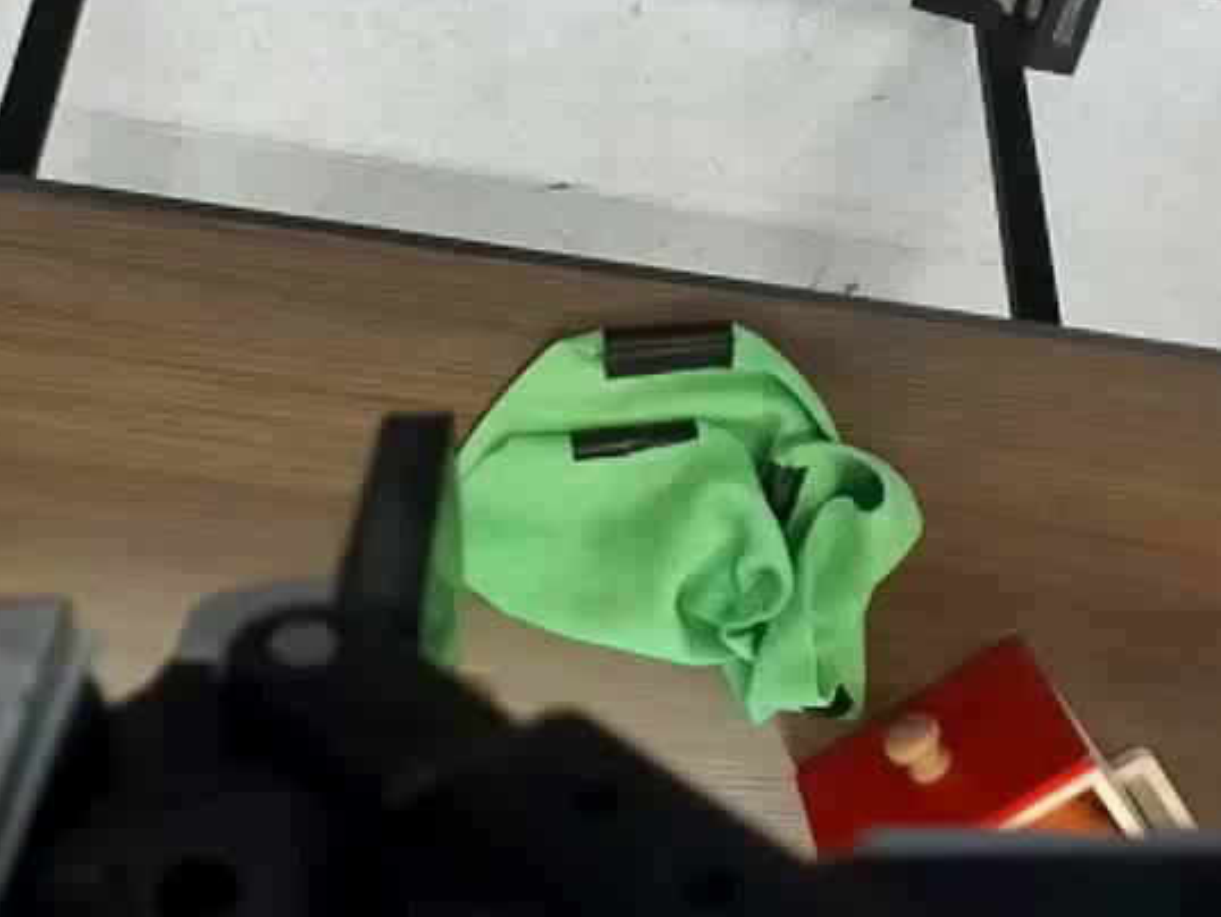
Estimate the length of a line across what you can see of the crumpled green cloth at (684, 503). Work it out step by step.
Physical size ≈ 13.6 cm
Edge pixels: (654, 660), (719, 321)
Apparent size = √((719 − 654)² + (660 − 321)²) = 345 px
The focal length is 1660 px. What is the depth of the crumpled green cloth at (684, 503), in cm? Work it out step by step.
Distance = focal length × physical size ÷ apparent size = 1660 × 13.6 ÷ 345 = 65.4 cm
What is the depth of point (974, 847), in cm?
9.8
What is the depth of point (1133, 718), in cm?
72.8
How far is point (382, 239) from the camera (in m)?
0.620
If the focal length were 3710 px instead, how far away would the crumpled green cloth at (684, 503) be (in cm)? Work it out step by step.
Distance = focal length × physical size ÷ apparent size = 3710 × 13.6 ÷ 345 = 146.2 cm
